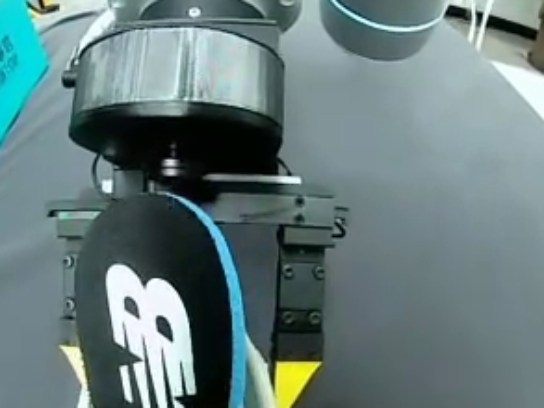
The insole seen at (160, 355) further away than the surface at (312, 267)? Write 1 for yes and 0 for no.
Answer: 0
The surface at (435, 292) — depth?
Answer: 246 mm
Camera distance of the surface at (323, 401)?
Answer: 195 mm
